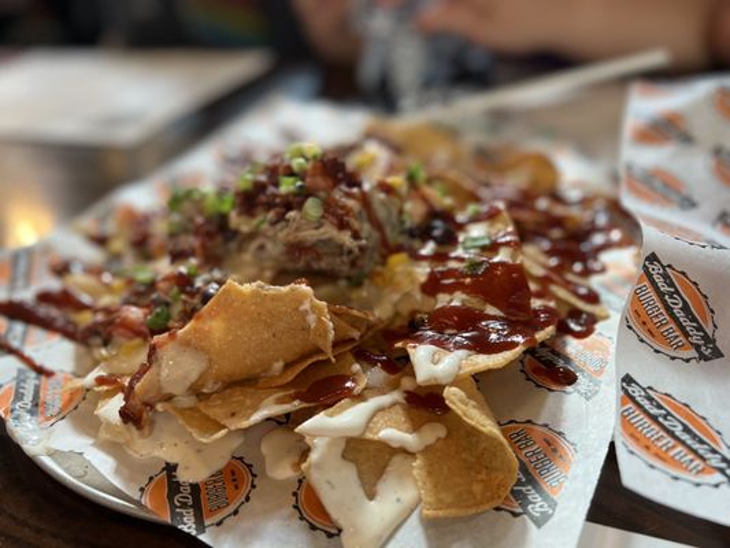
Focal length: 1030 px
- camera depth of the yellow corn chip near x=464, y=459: 37 cm
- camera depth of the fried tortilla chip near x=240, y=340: 40 cm
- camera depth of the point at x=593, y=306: 46 cm
